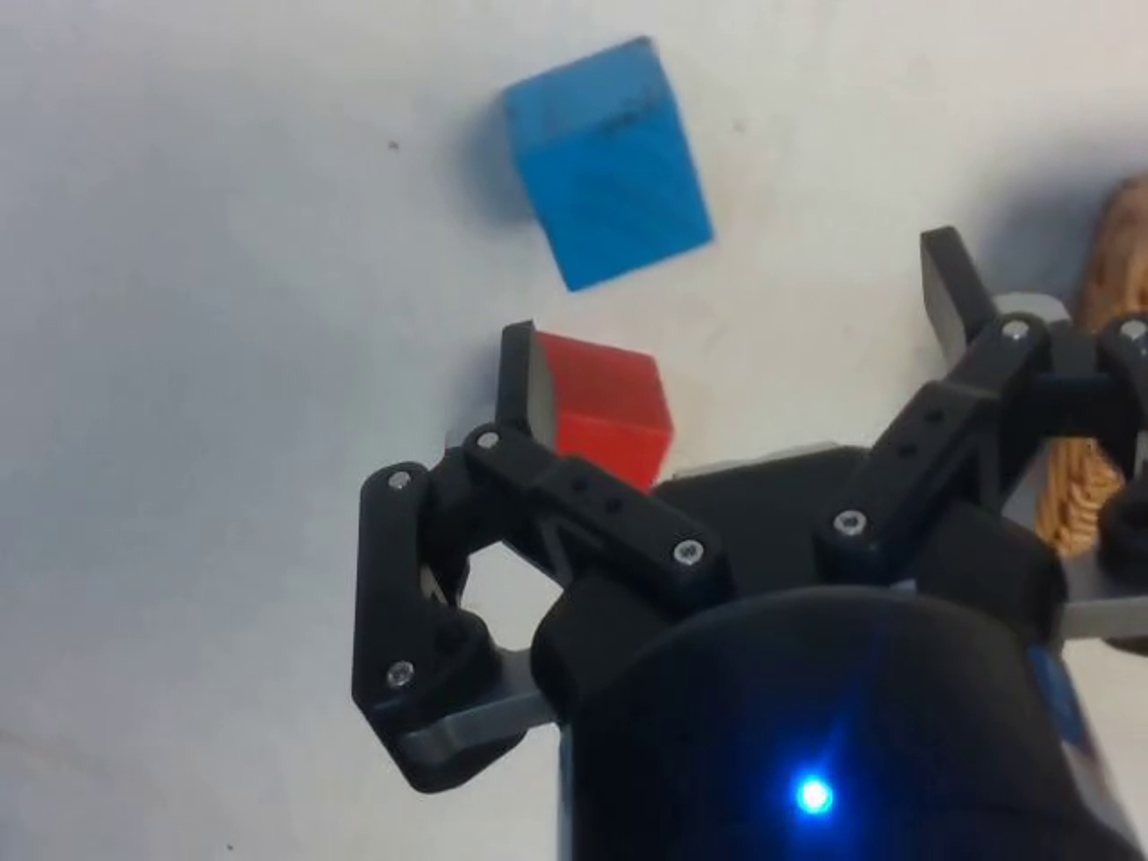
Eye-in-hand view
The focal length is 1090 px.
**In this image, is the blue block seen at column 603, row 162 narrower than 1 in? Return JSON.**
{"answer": false}

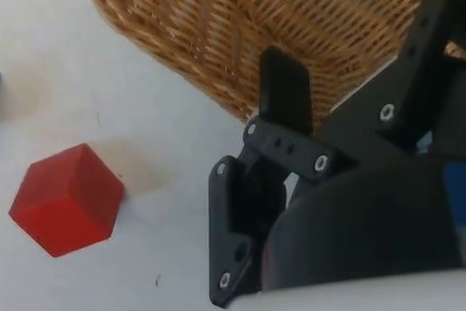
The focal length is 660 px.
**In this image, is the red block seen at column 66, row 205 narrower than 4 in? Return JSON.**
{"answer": true}

